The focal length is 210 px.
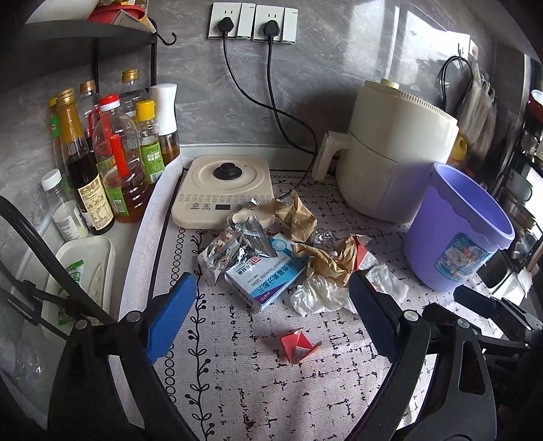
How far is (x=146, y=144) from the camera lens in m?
0.314

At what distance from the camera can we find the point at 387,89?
0.257 m

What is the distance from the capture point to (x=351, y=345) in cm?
20.5

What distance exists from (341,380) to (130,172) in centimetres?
40.8

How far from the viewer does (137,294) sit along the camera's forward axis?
216mm

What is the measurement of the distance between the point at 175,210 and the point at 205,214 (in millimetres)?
52

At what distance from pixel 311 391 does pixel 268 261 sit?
172mm

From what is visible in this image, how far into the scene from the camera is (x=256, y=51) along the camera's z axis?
332 millimetres

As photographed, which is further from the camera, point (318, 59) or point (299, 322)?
point (318, 59)

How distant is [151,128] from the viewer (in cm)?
30.5

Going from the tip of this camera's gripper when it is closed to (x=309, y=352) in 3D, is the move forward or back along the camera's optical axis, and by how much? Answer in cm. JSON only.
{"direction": "forward", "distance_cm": 5.0}

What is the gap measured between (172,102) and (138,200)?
0.200 metres

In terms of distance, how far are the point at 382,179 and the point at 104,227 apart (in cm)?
50.3

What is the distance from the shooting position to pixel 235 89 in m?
0.386

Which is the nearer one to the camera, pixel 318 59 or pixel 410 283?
pixel 410 283

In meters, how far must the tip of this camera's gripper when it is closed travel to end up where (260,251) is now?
0.125

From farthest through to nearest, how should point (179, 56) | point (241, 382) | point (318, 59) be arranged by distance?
point (318, 59), point (179, 56), point (241, 382)

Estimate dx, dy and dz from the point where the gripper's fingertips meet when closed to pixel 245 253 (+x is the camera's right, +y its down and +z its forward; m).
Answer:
(-0.031, 0.009, 0.121)

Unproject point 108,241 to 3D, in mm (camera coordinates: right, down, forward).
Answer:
(-253, 37, 251)

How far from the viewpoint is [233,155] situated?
47.4cm

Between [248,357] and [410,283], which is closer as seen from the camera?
[248,357]

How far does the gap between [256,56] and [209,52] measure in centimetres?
9.8

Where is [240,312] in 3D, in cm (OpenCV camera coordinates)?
(-3.6, 11.4, 23.2)

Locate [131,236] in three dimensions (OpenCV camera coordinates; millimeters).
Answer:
(-234, 31, 294)

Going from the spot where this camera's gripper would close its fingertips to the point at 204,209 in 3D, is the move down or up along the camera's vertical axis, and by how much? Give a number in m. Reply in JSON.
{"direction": "up", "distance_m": 0.048}

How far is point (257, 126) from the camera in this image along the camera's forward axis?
1.486ft

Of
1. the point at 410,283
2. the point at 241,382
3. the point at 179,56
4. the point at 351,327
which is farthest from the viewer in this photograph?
the point at 179,56
